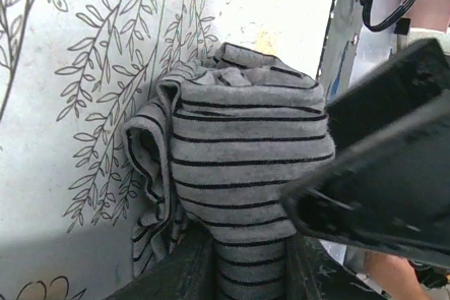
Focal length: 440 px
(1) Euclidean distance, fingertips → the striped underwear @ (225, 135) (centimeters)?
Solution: It's 4.7 cm.
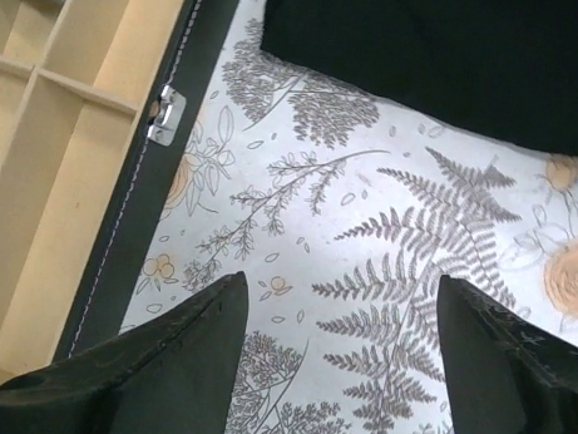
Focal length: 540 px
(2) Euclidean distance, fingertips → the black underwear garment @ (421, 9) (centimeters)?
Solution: It's 19.0 cm.
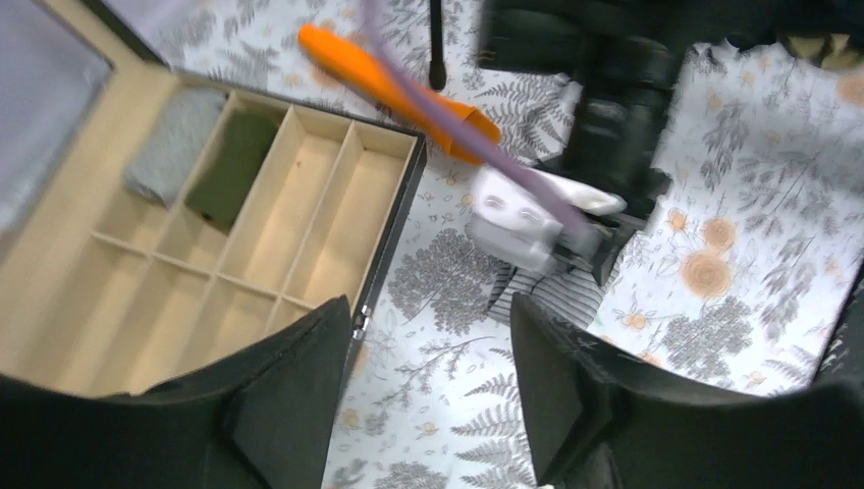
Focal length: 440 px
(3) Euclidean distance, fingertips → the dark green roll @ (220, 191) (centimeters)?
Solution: It's 28.8 cm.
